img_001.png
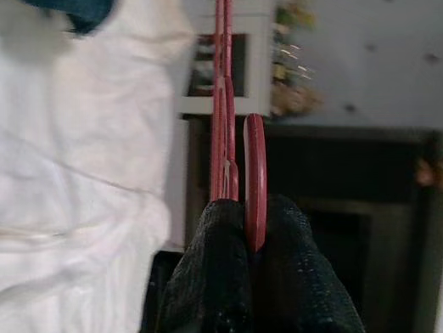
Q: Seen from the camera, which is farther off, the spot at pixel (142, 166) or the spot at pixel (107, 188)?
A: the spot at pixel (142, 166)
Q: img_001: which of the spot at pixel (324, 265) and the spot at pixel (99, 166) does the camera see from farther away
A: the spot at pixel (99, 166)
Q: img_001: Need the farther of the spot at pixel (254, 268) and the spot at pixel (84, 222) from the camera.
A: the spot at pixel (84, 222)
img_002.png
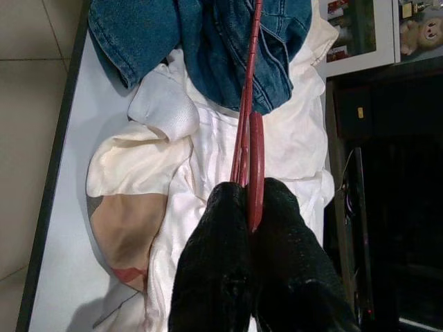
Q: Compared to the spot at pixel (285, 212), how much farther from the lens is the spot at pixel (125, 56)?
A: 6.0 inches
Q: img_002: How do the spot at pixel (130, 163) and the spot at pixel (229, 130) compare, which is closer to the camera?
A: the spot at pixel (130, 163)
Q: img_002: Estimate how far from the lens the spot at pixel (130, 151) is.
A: 9.0 inches
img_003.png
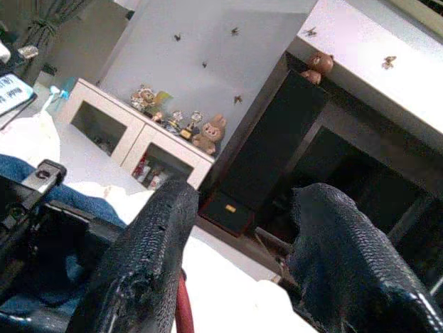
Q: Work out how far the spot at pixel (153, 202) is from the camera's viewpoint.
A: 3.0 inches
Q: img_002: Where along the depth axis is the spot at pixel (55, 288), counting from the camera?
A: 7.7 inches
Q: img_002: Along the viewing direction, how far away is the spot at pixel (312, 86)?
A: 24.7 inches
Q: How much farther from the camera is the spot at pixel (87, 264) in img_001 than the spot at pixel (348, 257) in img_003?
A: 15.0 inches
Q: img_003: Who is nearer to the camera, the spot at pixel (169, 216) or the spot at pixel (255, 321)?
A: the spot at pixel (169, 216)
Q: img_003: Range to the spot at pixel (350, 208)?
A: 3.2 inches
